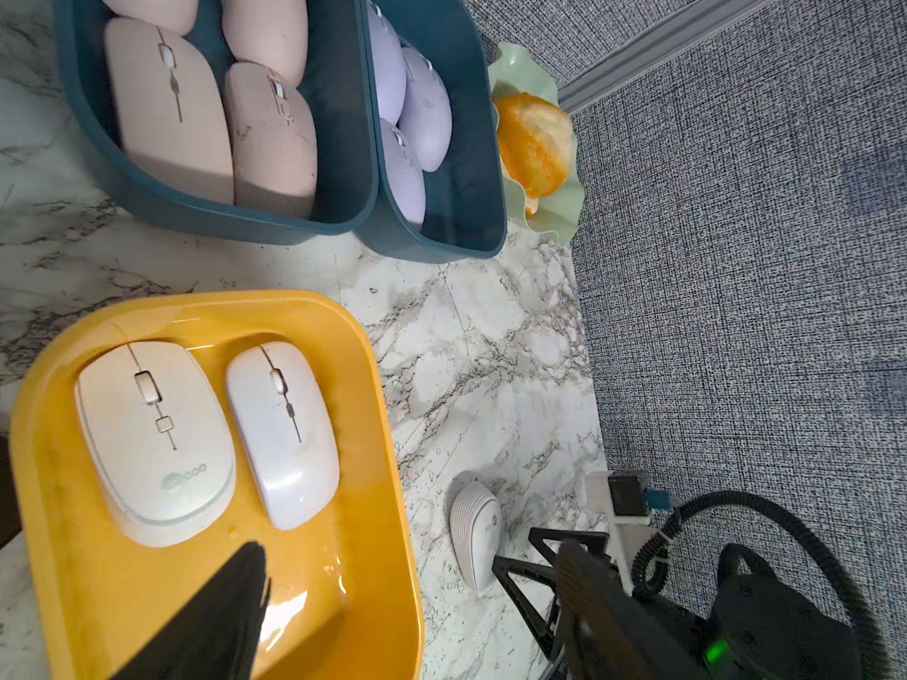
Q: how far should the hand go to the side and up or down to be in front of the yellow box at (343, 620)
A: Left by 0.041 metres, down by 0.190 metres
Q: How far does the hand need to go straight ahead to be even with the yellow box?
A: Approximately 0.092 metres
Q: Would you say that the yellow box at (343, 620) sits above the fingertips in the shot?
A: No
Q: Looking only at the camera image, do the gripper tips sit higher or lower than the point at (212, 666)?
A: Higher
